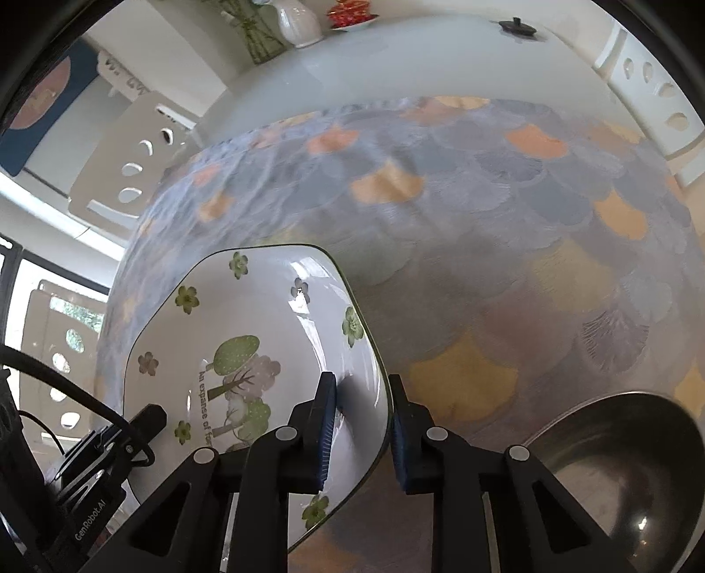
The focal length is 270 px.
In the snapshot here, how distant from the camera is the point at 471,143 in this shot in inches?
6.92

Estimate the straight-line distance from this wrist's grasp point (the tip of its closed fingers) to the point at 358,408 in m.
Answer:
0.017

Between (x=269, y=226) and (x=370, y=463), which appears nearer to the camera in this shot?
(x=370, y=463)

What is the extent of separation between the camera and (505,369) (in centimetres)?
12.9

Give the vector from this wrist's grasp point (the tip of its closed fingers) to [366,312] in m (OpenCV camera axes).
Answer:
(0.006, -0.036, 0.036)

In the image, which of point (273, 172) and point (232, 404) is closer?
point (232, 404)

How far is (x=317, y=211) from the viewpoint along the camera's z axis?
0.662ft

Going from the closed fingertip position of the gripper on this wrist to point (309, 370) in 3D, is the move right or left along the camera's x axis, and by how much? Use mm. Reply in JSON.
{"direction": "left", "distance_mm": 26}

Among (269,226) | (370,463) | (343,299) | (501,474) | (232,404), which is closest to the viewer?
(501,474)

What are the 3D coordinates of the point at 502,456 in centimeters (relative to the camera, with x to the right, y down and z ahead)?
(4.5, 4.4, 6.6)

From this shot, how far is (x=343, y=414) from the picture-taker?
0.120 m

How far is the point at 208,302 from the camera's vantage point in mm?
177

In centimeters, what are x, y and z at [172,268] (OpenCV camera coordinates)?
(-20.6, -5.0, 25.6)

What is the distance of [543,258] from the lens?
0.137 metres

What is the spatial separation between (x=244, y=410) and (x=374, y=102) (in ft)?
1.012

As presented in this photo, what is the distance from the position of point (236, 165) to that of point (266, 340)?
237 mm

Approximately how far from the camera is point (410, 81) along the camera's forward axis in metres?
0.224

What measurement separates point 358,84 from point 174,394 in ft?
1.241

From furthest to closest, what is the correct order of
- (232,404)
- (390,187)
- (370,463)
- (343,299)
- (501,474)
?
(390,187) > (232,404) > (343,299) > (370,463) > (501,474)

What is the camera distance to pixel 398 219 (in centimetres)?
17.6

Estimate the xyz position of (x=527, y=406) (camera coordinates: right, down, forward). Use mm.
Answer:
(92, 50, 119)

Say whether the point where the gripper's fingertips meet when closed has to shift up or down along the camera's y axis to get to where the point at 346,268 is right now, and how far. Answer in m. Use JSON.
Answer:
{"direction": "up", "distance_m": 0.066}

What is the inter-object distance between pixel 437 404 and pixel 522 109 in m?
0.273

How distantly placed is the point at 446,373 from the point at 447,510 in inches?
3.84

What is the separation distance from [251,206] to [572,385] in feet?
0.939

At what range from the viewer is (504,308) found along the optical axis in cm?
13.8

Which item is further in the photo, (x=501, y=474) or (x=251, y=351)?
(x=251, y=351)
